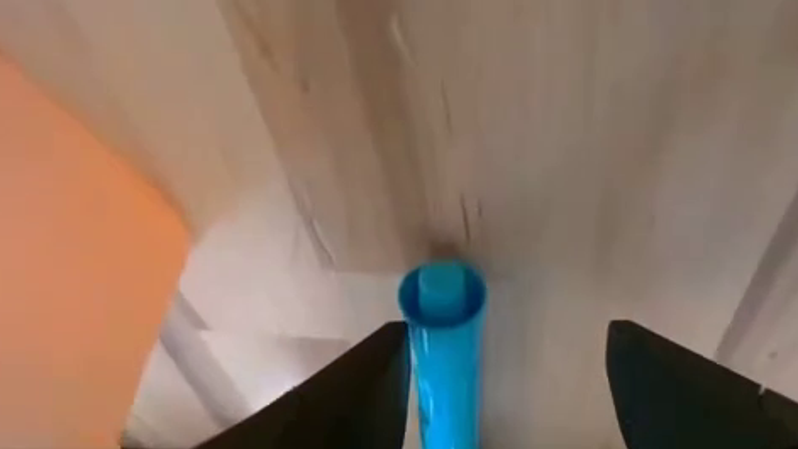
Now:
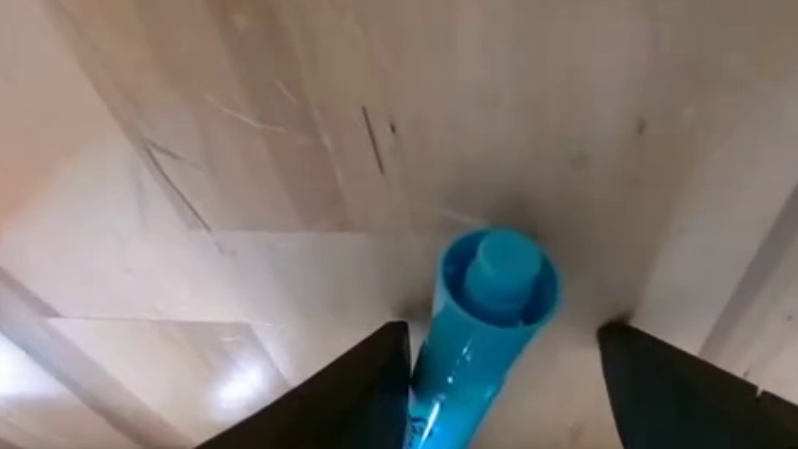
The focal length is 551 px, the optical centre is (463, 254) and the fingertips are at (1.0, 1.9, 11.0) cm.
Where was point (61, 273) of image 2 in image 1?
[219, 296]
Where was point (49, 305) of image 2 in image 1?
[203, 320]
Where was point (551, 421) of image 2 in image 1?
[584, 435]
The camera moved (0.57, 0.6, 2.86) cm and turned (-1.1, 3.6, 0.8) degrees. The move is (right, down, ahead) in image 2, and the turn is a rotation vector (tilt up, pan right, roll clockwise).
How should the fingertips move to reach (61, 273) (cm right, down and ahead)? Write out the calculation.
Same point in image 1: (219, 296)
Lens distortion: small
Without the rotation = (219, 296) rotated by (1.1, -3.6, -0.8) degrees = (177, 290)
Shift in x = 177 − 61 = 116 px
Pixels from centre = 177 − 463 = -286 px
Depth = (focal length × move right − pixels from centre × move ahead) ÷ shift = (551 × 0.57 − (-286) × 2.86) ÷ 116 = (314.07 − (-817.96)) ÷ 116 = 1132.03 ÷ 116 = 9.8 cm
Right of the camera = (x − centre x) × depth ÷ focal length = (61 − 463) × 9.8 ÷ 551 = -7.1 cm
Down from the camera = (y − centre y) × depth ÷ focal length = (273 − 254) × 9.8 ÷ 551 = 0.3 cm
Offset = (right, down, depth) − fingertips = (-7.1, 0.3, 9.8) − (1.0, 1.9, 11.0) = (-8.1, -1.6, -1.2) cm
If I closed now, would that point be between the fingertips? no
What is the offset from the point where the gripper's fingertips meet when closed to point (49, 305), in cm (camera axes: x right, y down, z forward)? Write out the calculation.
Same point in image 1: (203, 320)
Lens distortion: small
Without the rotation = (203, 320) rotated by (1.1, -3.6, -0.8) degrees = (161, 315)
Shift in x = 161 − 49 = 112 px
Pixels from centre = 161 − 463 = -302 px
Depth = (focal length × move right − pixels from centre × move ahead) ÷ shift = (551 × 0.57 − (-302) × 2.86) ÷ 112 = (314.07 − (-863.72)) ÷ 112 = 1177.79 ÷ 112 = 10.5 cm
Right of the camera = (x − centre x) × depth ÷ focal length = (49 − 463) × 10.5 ÷ 551 = -7.9 cm
Down from the camera = (y − centre y) × depth ÷ focal length = (305 − 254) × 10.5 ÷ 551 = 1.0 cm
Offset = (right, down, depth) − fingertips = (-7.9, 1.0, 10.5) − (1.0, 1.9, 11.0) = (-8.9, -0.9, -0.5) cm
If I closed now, would that point be between the fingertips? no
